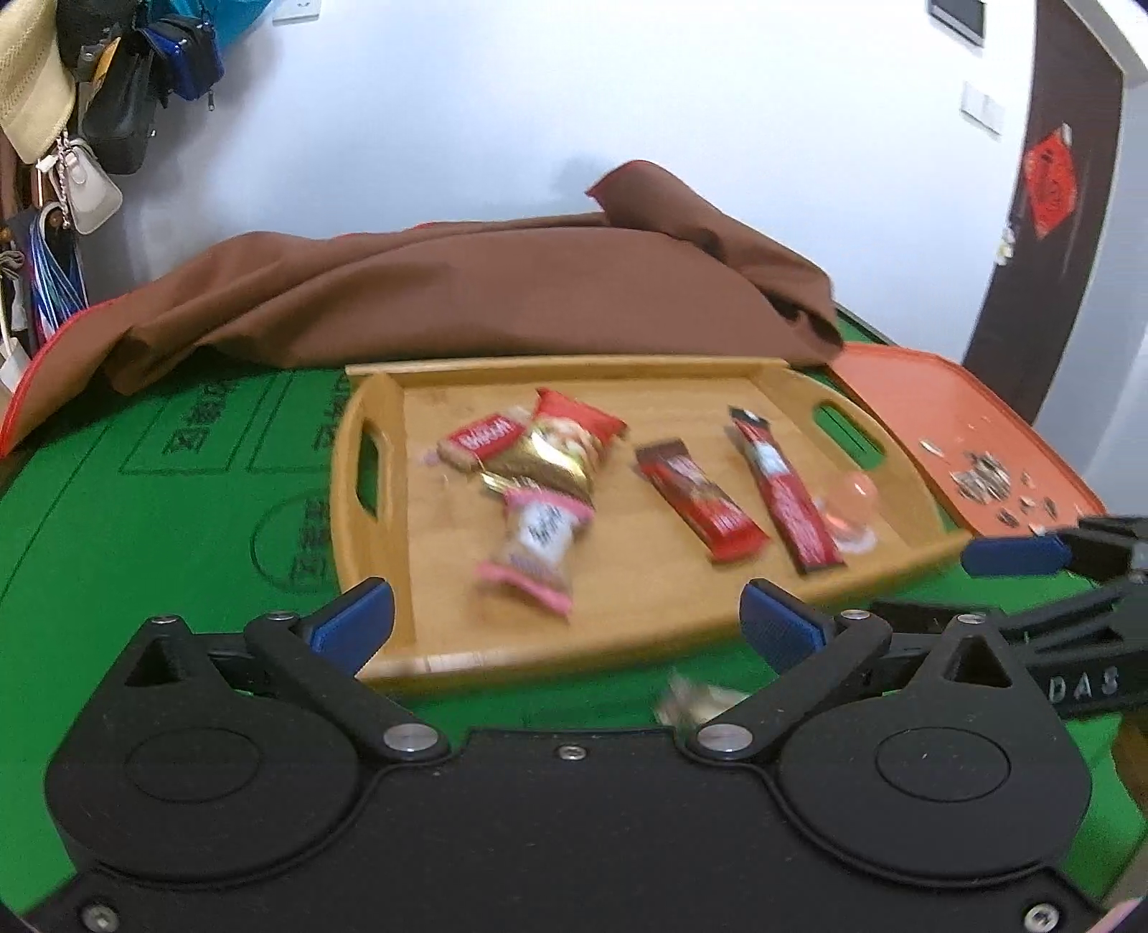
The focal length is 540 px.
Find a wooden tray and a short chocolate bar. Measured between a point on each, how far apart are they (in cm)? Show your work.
Wooden tray: at (374, 532), depth: about 23.5 cm
Short chocolate bar: at (700, 499), depth: about 28.7 cm
Difference in the image plane: about 16.2 cm
Depth difference = 28.7 - 23.5 = 5.2 cm
Total distance = sqrt(difference in the image plane^2 + depth difference^2) = sqrt(16.2^2 + 5.2^2) = 17.0 cm
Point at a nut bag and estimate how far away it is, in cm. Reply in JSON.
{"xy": [567, 449], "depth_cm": 28.3}
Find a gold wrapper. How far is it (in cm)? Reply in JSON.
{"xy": [693, 704], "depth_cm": 19.6}
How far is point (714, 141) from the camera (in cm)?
84.2
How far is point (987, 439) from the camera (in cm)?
44.0
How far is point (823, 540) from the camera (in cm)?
27.2
